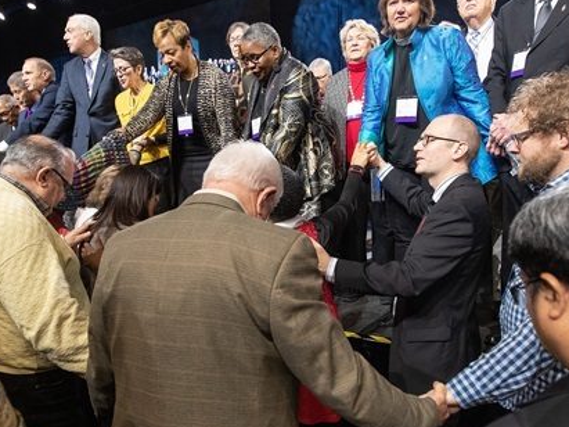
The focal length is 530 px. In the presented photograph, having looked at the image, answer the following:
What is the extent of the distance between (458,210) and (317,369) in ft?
3.09

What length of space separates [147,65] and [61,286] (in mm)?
9580

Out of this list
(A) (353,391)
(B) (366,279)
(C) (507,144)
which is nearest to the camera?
(A) (353,391)

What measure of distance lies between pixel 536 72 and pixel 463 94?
0.41 metres

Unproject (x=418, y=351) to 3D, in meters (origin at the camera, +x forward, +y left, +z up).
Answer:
(2.04, -0.52, -0.53)

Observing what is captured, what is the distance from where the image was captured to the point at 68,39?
445 cm

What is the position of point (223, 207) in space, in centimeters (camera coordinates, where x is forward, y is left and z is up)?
(149, 17, 2)

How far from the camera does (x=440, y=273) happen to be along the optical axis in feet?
6.37

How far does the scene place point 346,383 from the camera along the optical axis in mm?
1368

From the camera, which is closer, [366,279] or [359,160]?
[366,279]

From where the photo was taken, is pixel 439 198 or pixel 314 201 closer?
pixel 439 198

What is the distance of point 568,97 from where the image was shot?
5.32ft

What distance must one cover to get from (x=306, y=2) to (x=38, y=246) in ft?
22.9

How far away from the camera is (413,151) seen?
291 centimetres

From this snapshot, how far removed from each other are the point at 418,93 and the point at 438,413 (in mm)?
1858

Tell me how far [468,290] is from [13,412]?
164cm

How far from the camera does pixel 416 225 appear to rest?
2.94m

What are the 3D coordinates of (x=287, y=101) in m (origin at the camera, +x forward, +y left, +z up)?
(3.12, -0.02, 0.66)

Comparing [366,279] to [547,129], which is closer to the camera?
[547,129]

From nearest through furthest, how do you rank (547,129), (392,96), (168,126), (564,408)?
(564,408) → (547,129) → (392,96) → (168,126)

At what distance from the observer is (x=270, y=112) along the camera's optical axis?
126 inches

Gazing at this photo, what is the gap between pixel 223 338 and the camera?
1365 mm

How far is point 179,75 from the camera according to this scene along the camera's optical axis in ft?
11.9
